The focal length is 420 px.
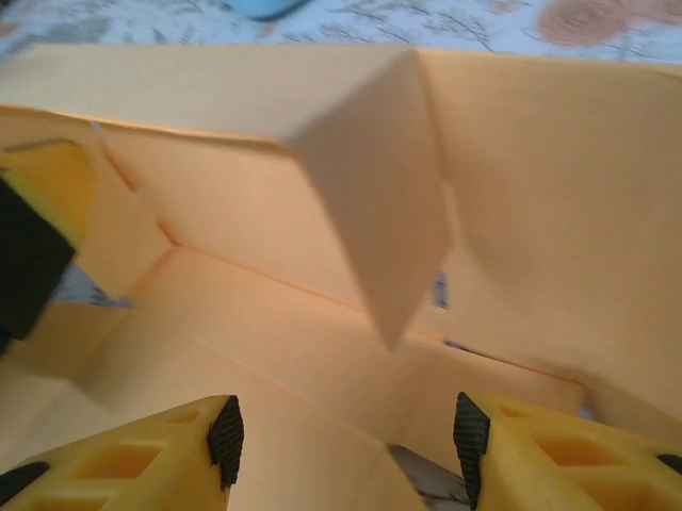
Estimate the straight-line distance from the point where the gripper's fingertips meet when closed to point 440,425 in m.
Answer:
0.058

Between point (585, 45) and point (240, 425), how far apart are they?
22.3 centimetres

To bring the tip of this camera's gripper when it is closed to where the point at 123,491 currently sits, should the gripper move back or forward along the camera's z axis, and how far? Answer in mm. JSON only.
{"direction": "back", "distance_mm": 37}

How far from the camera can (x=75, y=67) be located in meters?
0.114

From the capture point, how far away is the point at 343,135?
68mm

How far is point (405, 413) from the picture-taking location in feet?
0.470

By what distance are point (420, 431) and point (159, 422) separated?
0.299 feet

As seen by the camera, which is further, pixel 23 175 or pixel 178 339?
pixel 178 339

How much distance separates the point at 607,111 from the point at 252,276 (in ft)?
0.501

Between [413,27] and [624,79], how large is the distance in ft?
0.687

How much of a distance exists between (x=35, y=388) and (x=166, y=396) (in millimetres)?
72

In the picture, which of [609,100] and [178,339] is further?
[178,339]

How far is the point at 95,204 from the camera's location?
0.559 ft

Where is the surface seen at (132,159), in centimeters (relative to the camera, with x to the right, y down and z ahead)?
(-8.4, -3.8, 16.5)

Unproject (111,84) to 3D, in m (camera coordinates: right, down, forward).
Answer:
(-0.055, -0.040, 0.097)

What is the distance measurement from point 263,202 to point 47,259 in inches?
3.03

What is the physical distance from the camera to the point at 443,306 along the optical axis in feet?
0.454

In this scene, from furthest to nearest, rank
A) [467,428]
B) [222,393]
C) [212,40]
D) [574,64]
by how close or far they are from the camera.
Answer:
[212,40]
[222,393]
[467,428]
[574,64]

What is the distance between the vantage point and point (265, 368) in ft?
0.544

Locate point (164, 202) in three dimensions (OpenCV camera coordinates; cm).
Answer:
(-7.9, -2.3, 18.1)

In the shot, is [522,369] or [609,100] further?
[522,369]

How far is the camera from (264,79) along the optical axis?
7.9cm

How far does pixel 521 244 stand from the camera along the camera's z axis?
10.2cm

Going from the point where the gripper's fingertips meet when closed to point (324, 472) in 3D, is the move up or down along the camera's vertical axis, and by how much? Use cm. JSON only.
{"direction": "down", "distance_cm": 3.8}

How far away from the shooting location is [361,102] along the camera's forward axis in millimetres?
70

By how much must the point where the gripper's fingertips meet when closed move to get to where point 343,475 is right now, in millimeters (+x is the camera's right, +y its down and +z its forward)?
(-1, 38, 45)

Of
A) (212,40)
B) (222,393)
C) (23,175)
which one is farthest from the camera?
(212,40)
